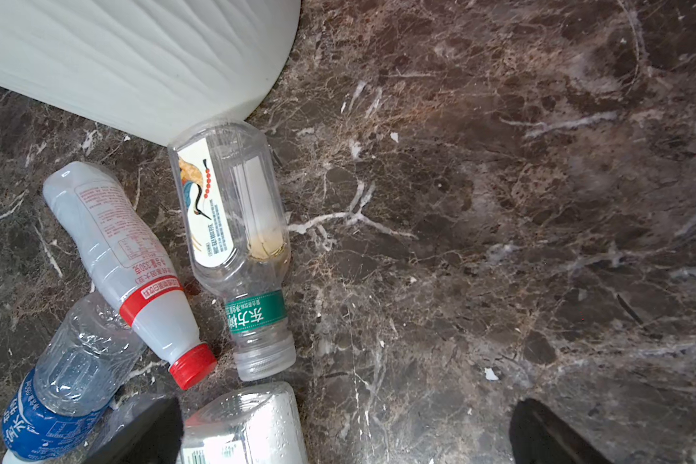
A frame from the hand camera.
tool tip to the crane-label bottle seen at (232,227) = 143 millimeters.
